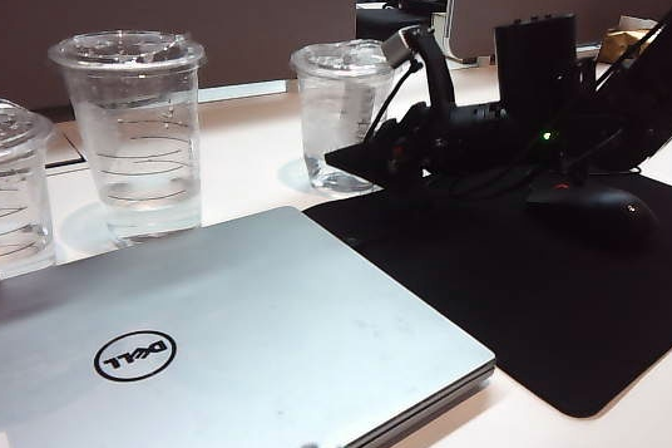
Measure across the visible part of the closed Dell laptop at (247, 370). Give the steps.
Real size ≈ 23.1 cm
Edges: (7, 434), (444, 318)
Size in pixels = √((444 − 7)² + (434 − 318)²) = 452 px
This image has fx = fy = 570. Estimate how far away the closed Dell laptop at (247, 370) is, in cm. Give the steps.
Distance from the camera = focal length × real size ÷ size in pixels = 570 × 23.1 ÷ 452 = 29.1 cm
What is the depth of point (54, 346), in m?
0.309
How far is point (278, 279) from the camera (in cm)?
37.8
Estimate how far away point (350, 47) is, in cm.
51.9
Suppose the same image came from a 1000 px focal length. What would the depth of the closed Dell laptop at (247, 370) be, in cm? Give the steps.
Distance from the camera = focal length × real size ÷ size in pixels = 1000 × 23.1 ÷ 452 = 51.1 cm
